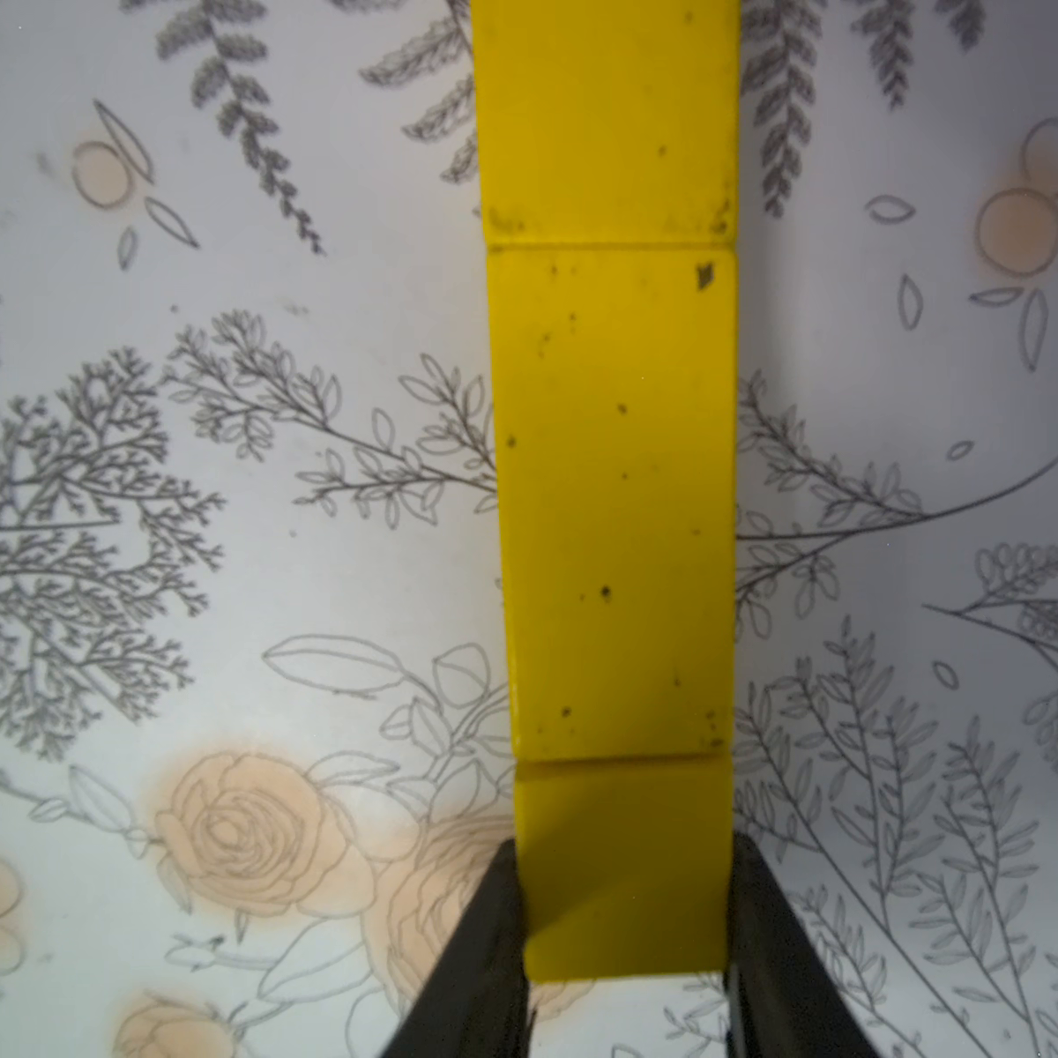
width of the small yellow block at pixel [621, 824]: 1.1 inches
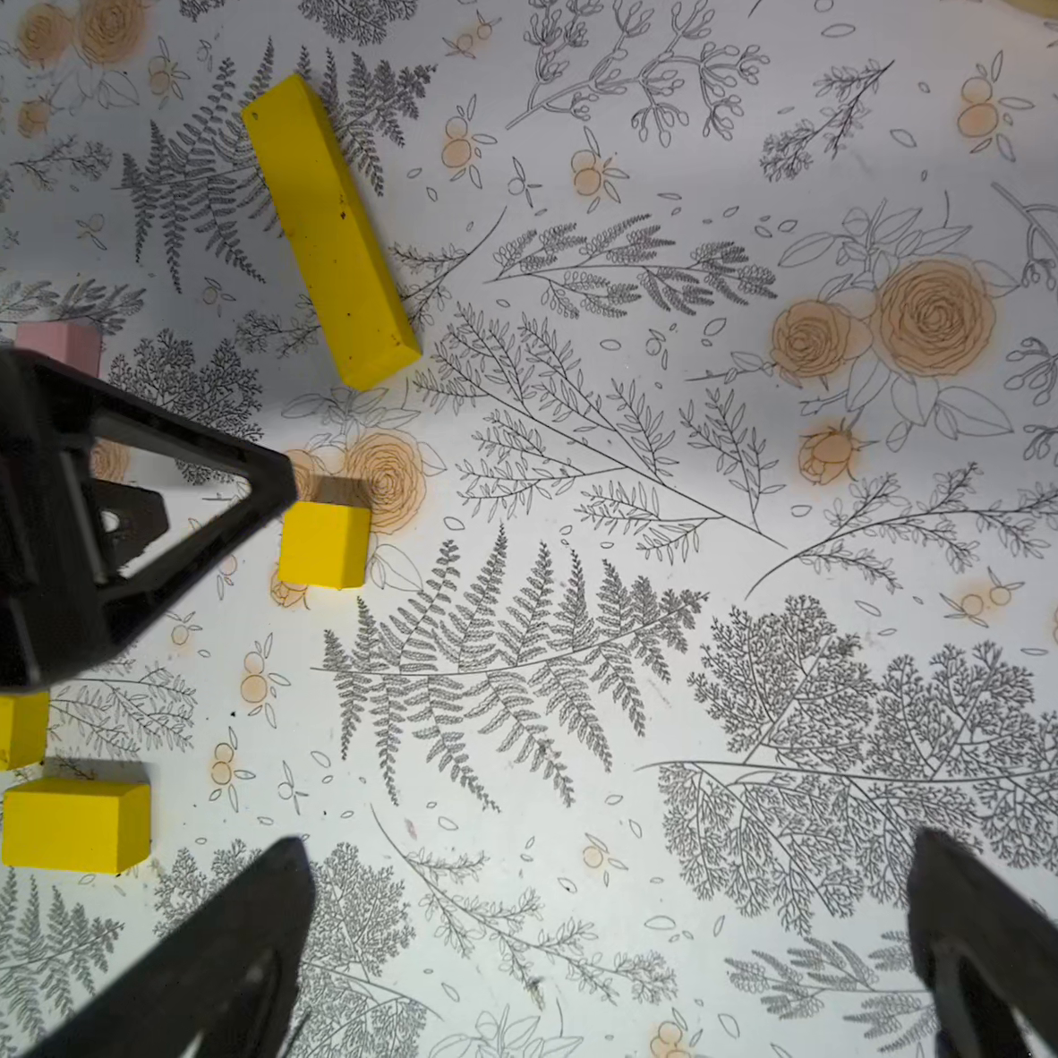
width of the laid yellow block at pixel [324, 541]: 1.3 inches
